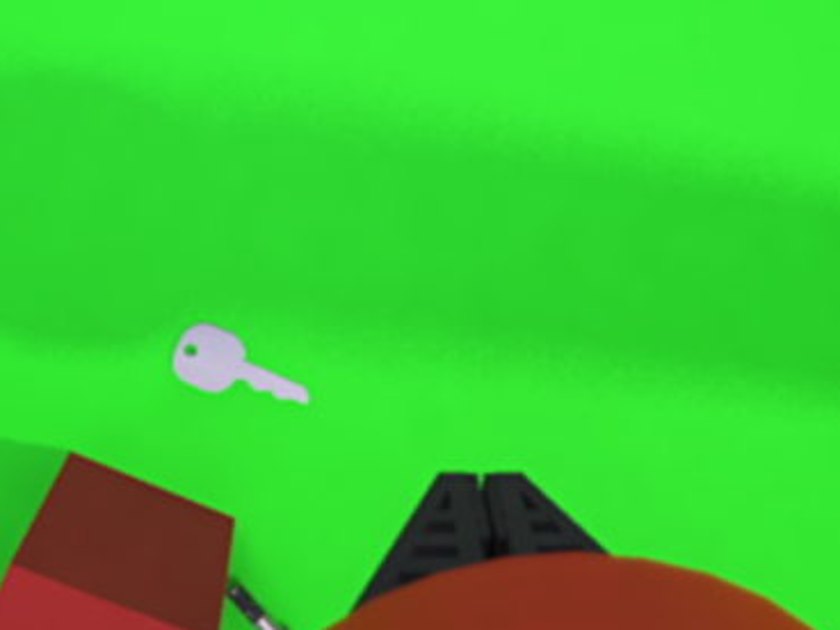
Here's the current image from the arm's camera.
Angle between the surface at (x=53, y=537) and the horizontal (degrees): 90
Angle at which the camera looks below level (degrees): 73
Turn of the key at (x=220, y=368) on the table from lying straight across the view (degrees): 27
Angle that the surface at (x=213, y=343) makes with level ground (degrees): 1
